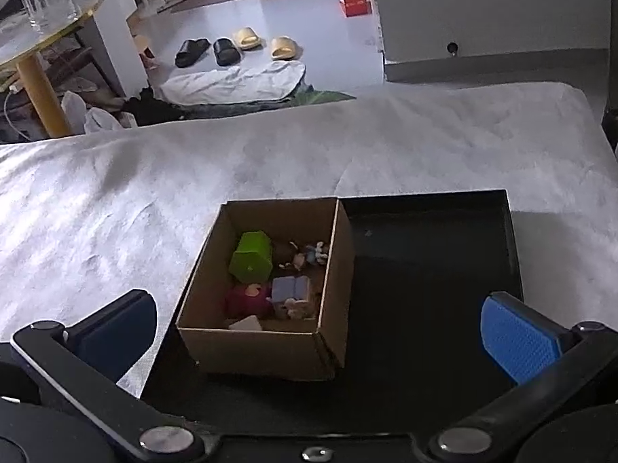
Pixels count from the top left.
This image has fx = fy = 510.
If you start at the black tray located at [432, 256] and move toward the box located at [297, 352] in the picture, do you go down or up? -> down
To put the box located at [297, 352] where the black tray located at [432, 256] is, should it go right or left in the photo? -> right
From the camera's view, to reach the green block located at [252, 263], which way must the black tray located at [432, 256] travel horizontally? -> left
